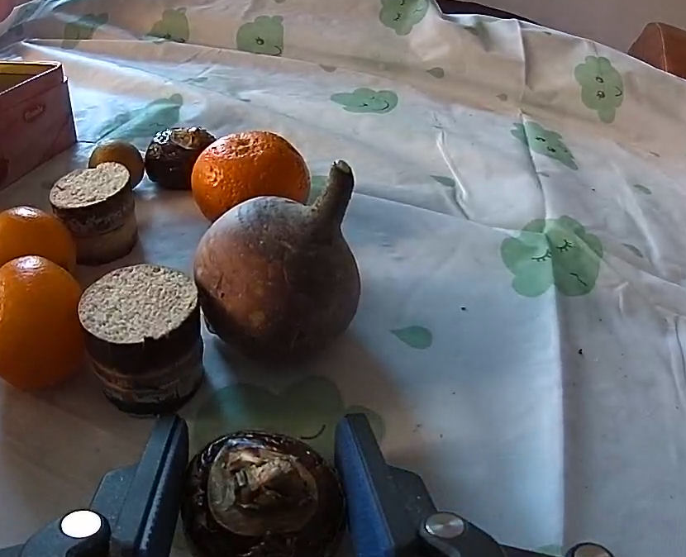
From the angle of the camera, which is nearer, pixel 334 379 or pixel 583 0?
pixel 334 379

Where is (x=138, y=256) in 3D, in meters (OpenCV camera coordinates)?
(-0.077, -0.009, 0.182)

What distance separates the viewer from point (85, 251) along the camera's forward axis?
0.170 m

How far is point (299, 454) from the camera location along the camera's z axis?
10.2 cm

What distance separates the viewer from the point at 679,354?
0.175 m

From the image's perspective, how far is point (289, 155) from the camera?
191 mm

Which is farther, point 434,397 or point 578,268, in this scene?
point 578,268

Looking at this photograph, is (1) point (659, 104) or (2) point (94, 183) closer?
(2) point (94, 183)

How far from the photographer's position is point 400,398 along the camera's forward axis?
14.5cm

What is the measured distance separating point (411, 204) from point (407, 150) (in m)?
0.057

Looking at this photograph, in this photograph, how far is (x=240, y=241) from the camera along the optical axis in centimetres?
13.1

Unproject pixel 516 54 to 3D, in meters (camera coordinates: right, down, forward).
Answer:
(0.146, -0.178, 0.365)

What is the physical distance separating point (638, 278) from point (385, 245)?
122mm

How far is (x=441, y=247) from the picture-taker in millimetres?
204

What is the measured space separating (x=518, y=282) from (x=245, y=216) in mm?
111

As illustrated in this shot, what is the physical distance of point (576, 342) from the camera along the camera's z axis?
169 millimetres

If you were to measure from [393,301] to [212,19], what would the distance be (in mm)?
350
